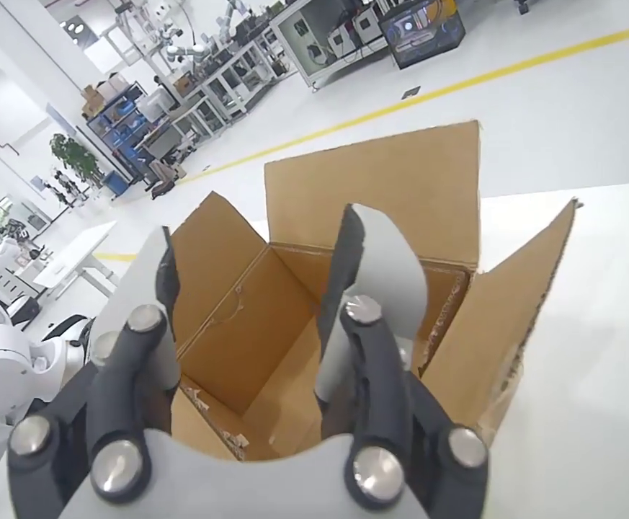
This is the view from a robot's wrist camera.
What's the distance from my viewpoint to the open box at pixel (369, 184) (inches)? 15.4 in
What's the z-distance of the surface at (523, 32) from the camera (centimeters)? 208.0 cm
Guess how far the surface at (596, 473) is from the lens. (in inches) 12.1 in
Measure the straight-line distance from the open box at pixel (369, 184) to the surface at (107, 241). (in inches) 187.6 in
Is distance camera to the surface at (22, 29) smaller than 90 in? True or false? false
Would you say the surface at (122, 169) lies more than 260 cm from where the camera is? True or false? true
